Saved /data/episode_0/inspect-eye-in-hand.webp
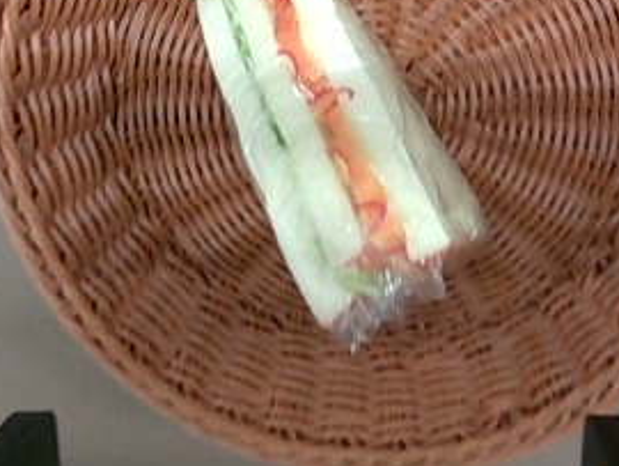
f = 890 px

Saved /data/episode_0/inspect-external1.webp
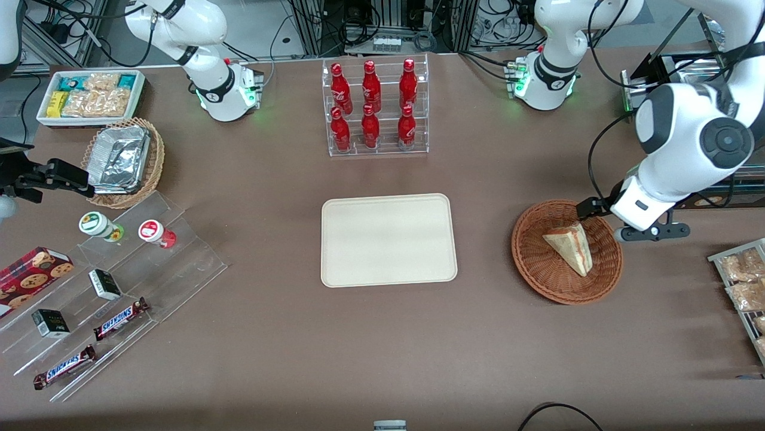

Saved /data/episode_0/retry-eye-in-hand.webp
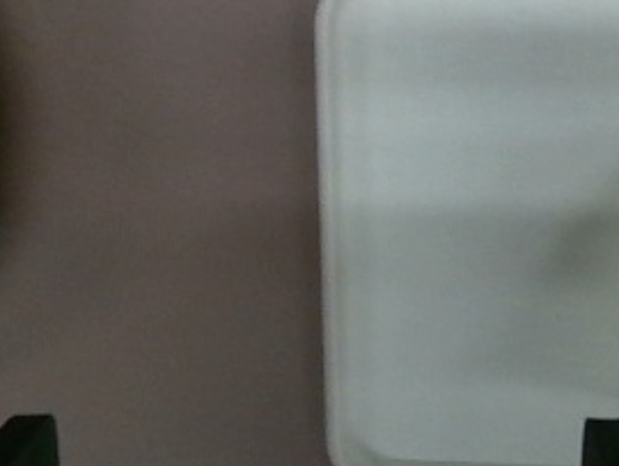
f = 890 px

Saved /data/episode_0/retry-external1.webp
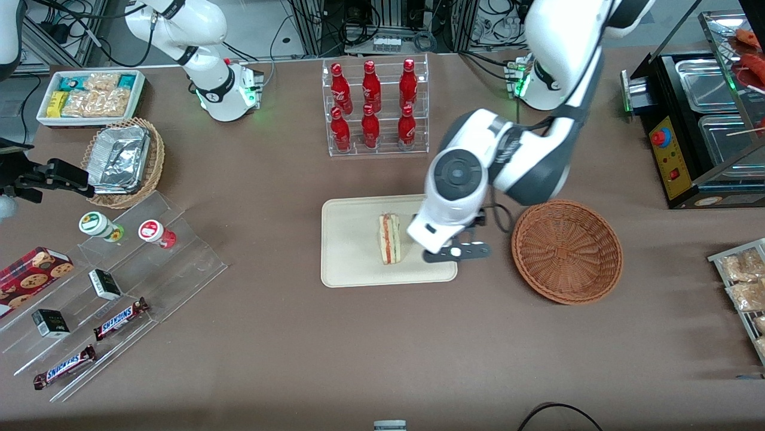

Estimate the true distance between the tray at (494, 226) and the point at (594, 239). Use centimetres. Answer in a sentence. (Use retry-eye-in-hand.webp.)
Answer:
Measured in 3D, the distance from the tray at (494, 226) to the point at (594, 239) is 4.5 cm.
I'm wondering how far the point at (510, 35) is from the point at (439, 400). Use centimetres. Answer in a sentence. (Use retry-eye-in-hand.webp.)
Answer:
Measured point to point, the point at (439, 400) and the point at (510, 35) are 17.9 cm apart.
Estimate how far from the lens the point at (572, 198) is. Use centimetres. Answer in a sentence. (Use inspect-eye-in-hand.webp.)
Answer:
Looking through the camera, the point at (572, 198) is about 36.1 cm away.
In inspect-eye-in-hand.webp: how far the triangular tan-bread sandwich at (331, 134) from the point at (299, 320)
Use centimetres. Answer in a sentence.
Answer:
The real-world distance between the triangular tan-bread sandwich at (331, 134) and the point at (299, 320) is approximately 13.7 cm.
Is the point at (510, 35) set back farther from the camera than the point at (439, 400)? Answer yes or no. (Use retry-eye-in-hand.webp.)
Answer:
No
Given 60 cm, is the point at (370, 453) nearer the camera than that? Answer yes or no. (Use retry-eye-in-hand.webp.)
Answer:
Yes
